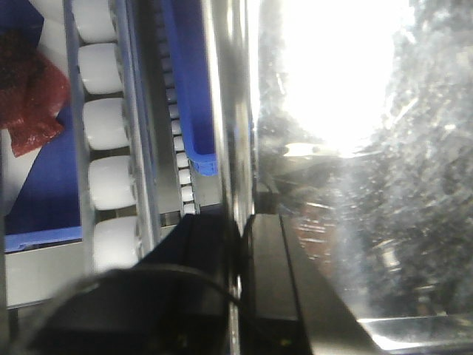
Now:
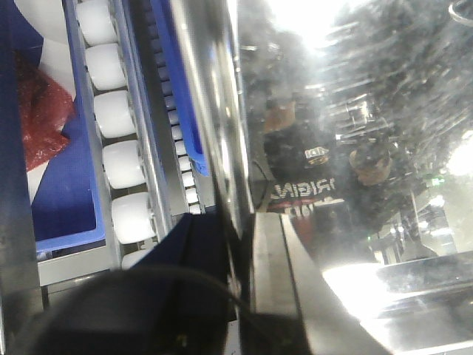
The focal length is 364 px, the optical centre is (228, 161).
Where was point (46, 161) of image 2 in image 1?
[39, 147]
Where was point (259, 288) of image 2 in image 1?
moved
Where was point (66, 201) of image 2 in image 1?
[56, 190]
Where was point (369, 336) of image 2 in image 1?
on the gripper
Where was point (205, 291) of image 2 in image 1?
on the gripper
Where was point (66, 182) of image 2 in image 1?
[57, 170]
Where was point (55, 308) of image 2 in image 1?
on the gripper
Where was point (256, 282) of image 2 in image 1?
moved
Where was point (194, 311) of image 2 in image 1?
on the gripper
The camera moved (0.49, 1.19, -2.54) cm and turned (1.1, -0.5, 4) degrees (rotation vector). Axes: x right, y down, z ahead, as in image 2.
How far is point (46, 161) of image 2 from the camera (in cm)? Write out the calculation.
Same point in image 1: (39, 147)
Lens distortion: small
Corrected for the turn = (39, 147) rotated by (-1.1, 0.5, -4) degrees = (43, 167)
Parallax in y = 167 − 161 = 6 px, too small to triangulate
Depth ≈ 73.5 cm
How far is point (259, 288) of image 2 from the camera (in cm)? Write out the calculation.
Same point in image 1: it moved, so can't triangulate
Depth ≈ 8.0 cm
